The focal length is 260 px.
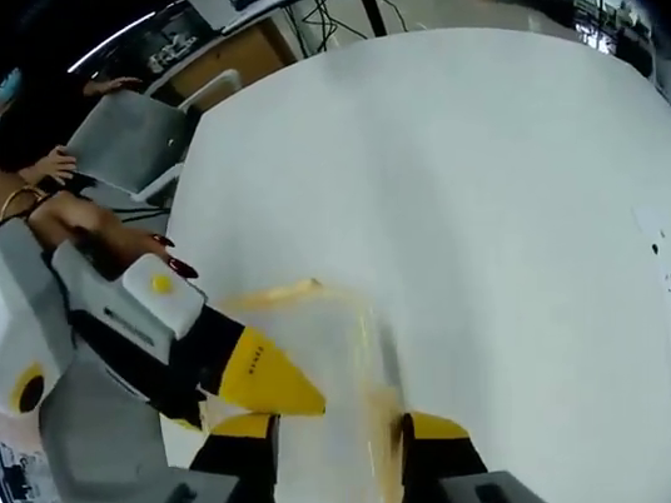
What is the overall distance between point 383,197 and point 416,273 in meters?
0.075

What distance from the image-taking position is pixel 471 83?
0.256 m

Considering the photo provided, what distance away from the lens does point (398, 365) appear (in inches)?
6.63

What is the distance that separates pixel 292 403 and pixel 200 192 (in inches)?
12.79

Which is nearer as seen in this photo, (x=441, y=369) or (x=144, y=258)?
(x=144, y=258)

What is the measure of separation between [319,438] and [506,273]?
18.9cm

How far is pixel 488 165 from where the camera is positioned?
205mm

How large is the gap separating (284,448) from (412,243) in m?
0.196

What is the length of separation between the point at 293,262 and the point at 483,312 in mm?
160

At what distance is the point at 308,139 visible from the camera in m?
0.290

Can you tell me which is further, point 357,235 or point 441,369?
point 357,235

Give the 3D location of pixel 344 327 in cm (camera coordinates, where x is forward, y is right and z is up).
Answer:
(19.2, 0.7, -5.7)

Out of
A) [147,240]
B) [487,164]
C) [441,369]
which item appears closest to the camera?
[147,240]

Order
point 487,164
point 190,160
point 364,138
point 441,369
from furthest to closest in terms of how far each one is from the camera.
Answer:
point 190,160 > point 364,138 > point 487,164 > point 441,369

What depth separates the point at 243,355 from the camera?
0.086 meters

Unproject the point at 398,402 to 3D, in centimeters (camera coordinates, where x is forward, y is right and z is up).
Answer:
(15.8, 4.4, -10.3)

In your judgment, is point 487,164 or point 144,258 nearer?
point 144,258

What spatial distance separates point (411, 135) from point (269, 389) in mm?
254

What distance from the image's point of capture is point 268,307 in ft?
0.722

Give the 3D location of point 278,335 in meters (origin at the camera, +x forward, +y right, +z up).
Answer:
(0.207, -0.047, -0.069)

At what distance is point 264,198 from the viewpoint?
27.3 centimetres

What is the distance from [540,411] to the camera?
0.389ft

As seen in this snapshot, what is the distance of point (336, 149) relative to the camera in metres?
0.268
